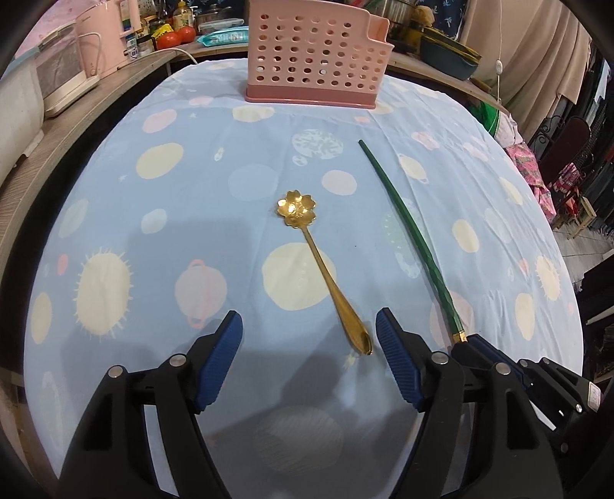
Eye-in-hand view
How far apart, point to point, are the surface at (305, 415) and the surface at (238, 186)?

166 millimetres.

Tell which is farther away: the surface at (238, 186) or the surface at (188, 85).

The surface at (188, 85).

What's the distance to the surface at (305, 415) from the camera position?

105 millimetres.

